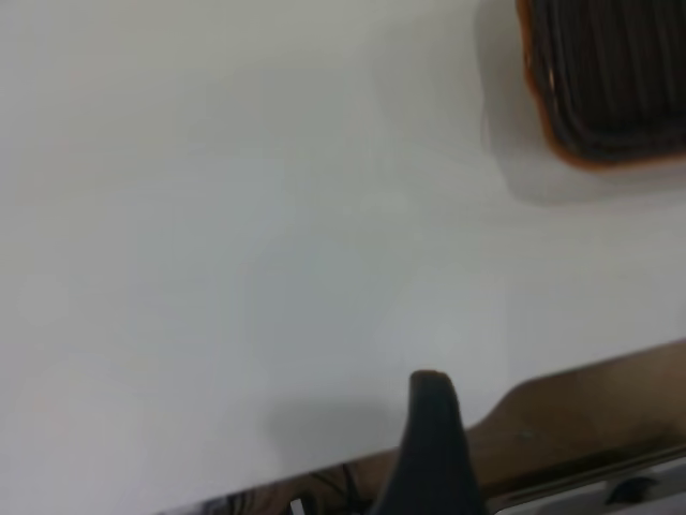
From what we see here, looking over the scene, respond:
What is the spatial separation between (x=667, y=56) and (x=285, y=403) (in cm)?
42.4

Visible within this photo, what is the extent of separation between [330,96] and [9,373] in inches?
14.35

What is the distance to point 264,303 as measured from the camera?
56.1 centimetres

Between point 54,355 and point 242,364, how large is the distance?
6.29 inches

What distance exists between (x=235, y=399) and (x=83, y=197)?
0.22 meters

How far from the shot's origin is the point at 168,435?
54.6 cm

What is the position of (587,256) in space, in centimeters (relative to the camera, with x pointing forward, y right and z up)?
(55.8, 20.1, 0.7)

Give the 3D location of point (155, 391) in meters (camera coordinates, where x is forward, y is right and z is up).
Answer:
(0.552, -0.162, -0.105)

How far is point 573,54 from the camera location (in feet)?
1.78

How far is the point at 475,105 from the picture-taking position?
0.58 m

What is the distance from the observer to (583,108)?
537 mm

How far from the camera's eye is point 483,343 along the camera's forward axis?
0.55 m

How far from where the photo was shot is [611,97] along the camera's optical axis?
53.8 centimetres

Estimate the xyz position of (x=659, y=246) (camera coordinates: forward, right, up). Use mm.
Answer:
(559, 261, 16)

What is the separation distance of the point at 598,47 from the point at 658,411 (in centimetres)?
106.7

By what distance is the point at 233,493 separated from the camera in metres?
0.54

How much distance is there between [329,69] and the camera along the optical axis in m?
0.59

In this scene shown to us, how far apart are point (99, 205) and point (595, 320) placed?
0.44 metres
